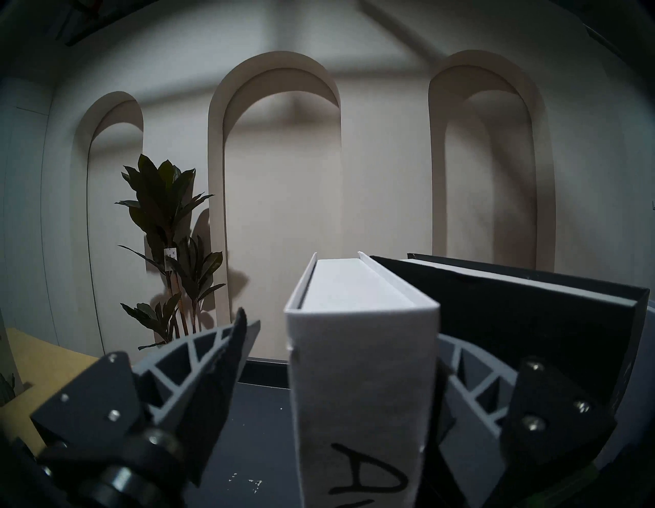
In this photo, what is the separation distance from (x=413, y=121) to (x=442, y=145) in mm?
311

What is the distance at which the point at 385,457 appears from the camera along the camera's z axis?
70 mm

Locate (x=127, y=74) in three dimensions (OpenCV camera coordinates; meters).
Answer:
(-1.413, -1.303, 1.413)

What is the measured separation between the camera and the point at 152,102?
141.7cm

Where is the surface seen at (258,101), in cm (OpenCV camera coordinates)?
(-43.4, -102.1, 155.4)

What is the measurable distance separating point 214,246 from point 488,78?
210.0cm

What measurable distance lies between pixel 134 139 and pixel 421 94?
2002 mm

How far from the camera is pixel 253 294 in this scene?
5.533 feet

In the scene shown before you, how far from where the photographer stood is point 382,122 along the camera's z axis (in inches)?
52.00

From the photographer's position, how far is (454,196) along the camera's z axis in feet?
4.936

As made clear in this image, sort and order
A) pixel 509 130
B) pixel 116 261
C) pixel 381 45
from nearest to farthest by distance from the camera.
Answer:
pixel 381 45 → pixel 509 130 → pixel 116 261

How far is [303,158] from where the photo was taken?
1.565 m

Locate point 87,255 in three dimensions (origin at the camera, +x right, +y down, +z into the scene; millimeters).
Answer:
(-1947, 2, 1749)

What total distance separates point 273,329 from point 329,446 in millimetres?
1726

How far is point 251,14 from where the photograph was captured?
4.306 feet

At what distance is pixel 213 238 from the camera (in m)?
1.493

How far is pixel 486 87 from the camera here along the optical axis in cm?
141.0

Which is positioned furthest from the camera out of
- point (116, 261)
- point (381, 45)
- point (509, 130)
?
point (116, 261)

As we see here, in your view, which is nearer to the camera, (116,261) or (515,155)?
(515,155)

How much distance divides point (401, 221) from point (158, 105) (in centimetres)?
169.6

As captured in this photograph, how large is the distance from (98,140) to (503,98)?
3.056 meters

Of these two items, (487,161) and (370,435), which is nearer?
(370,435)

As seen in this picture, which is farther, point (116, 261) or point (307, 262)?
point (116, 261)
